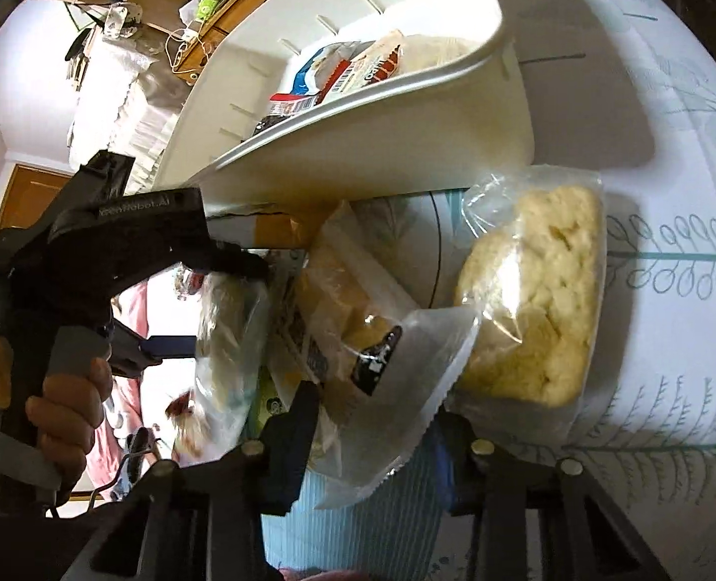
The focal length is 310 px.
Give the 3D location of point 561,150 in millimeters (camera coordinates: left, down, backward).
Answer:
(-97, -70, -114)

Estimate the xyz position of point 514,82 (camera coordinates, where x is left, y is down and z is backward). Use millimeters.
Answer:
(-46, -64, -69)

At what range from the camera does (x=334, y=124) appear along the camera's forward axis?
93mm

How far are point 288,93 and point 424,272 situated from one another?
258 mm

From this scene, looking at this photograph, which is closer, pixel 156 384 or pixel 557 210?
pixel 557 210

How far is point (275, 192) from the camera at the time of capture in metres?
0.164

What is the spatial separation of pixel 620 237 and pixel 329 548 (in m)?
0.249

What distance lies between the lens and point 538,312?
89 mm

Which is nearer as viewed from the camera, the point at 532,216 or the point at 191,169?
the point at 532,216

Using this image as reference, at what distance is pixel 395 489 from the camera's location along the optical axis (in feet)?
0.463

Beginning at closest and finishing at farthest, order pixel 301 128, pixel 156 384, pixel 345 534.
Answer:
1. pixel 301 128
2. pixel 345 534
3. pixel 156 384

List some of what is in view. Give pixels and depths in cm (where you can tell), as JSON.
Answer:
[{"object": "pale bun", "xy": [531, 295], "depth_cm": 9.0}, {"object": "clear cake packet", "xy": [365, 345]}]

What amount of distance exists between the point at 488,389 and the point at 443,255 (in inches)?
2.86

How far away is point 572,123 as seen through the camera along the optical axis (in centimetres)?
11.0

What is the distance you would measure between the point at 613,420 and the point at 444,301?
98 millimetres

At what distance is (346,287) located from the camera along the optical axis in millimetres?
125

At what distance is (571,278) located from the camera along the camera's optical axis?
8.3cm

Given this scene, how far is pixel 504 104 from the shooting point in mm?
75
